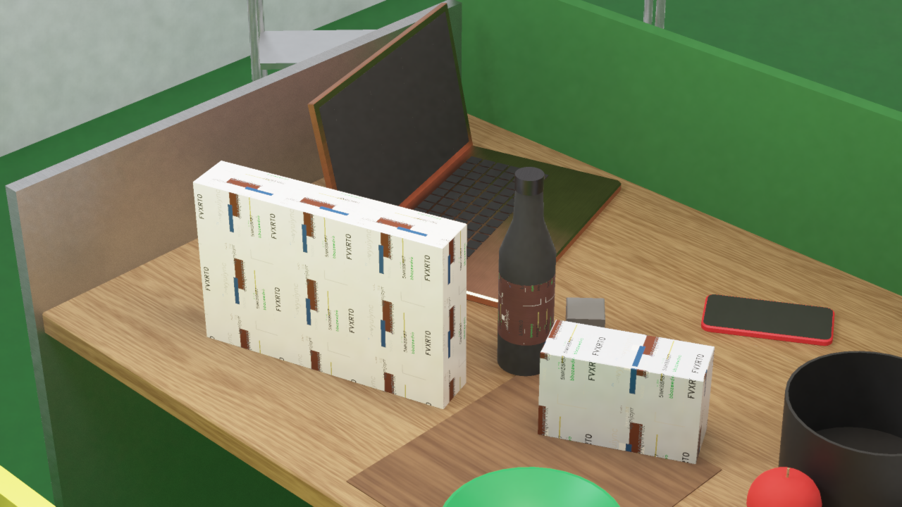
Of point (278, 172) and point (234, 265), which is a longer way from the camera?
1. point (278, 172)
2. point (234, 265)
1
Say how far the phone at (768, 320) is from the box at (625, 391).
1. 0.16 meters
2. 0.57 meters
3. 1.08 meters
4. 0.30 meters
4
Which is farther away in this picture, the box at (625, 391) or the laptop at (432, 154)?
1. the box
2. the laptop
2
